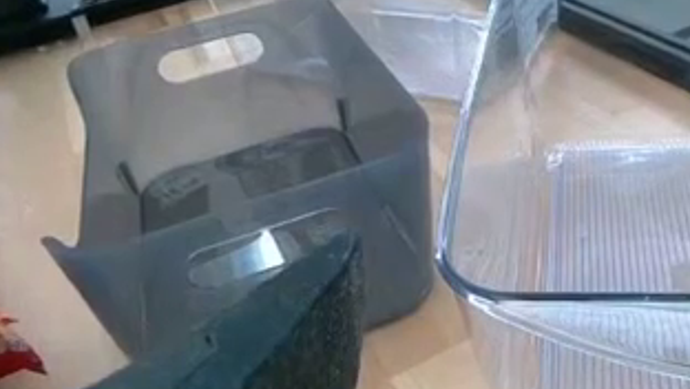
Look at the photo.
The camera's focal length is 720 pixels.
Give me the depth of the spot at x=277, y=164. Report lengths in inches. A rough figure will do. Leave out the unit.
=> 17
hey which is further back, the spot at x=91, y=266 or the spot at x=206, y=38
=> spot at x=206, y=38
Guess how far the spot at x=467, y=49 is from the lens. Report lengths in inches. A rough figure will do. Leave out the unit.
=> 17
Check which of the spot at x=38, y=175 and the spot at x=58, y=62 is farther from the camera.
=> spot at x=58, y=62
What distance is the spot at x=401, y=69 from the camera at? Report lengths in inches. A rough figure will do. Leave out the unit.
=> 19
